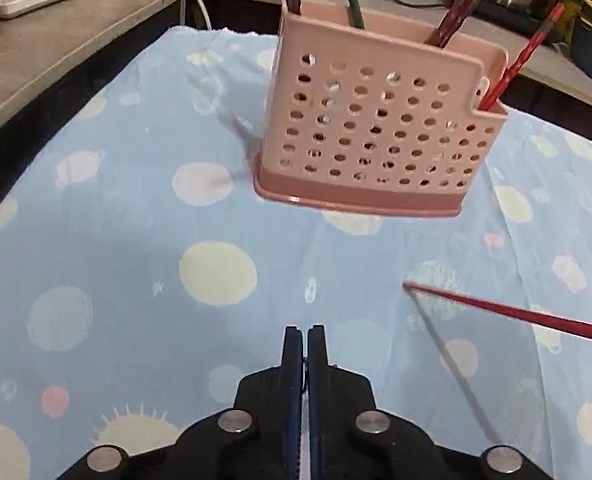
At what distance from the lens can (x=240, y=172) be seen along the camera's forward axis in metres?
0.347

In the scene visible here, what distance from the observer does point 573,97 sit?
2.377ft

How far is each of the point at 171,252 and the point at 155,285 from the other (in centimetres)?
2.8

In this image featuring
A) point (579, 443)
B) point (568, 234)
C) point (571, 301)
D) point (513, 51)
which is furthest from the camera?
point (513, 51)

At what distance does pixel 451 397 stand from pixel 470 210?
188mm

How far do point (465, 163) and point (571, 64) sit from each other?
27.04 inches

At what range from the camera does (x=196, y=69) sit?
44.9 centimetres

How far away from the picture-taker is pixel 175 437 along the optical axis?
0.209 meters

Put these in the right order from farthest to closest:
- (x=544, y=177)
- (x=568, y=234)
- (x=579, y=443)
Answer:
(x=544, y=177), (x=568, y=234), (x=579, y=443)

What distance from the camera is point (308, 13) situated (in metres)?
0.278

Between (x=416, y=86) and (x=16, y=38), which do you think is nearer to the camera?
(x=416, y=86)

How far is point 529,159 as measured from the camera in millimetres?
453

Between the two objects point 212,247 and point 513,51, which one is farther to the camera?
point 513,51

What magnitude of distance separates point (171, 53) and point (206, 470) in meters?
0.504

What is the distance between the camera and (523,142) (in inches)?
18.92

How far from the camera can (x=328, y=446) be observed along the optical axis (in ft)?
0.251

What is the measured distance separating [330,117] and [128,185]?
0.168 metres

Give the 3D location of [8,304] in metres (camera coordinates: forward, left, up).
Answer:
(0.237, 0.195, -0.045)

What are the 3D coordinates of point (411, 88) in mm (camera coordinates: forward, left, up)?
(264, -78, 102)

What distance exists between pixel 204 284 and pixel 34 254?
131 mm

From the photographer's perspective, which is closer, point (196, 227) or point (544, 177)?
point (196, 227)

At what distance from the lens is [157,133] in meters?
0.364

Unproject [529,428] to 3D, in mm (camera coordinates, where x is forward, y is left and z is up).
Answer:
(237, -159, -130)
